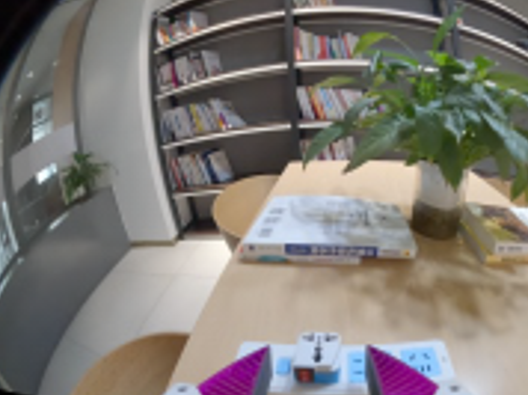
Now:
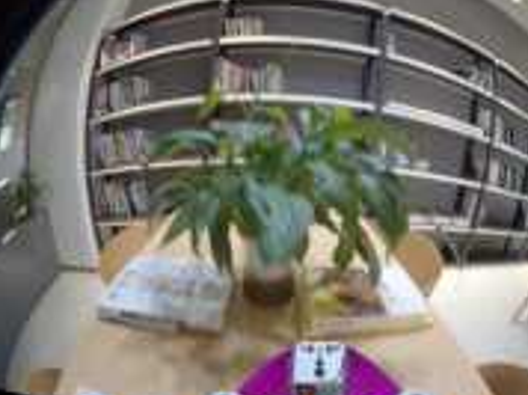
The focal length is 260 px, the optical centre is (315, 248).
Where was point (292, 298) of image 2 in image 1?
[458, 231]
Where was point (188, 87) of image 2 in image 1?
[263, 57]
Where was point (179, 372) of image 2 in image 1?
[383, 303]
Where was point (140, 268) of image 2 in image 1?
[290, 206]
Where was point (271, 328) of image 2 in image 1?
[453, 255]
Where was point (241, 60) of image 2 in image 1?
[317, 30]
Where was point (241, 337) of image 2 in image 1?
[431, 264]
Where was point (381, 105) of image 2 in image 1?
hidden
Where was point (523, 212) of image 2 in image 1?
out of view
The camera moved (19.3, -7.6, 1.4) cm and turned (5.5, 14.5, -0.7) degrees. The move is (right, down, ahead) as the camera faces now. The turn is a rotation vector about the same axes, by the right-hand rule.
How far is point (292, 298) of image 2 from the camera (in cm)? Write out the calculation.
Match in image 1: (458, 231)
Lens distortion: too large to triangulate
Estimated depth: about 47.0 cm
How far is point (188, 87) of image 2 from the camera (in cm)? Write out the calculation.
Match in image 1: (263, 57)
Lens distortion: too large to triangulate
Estimated depth: about 143.5 cm
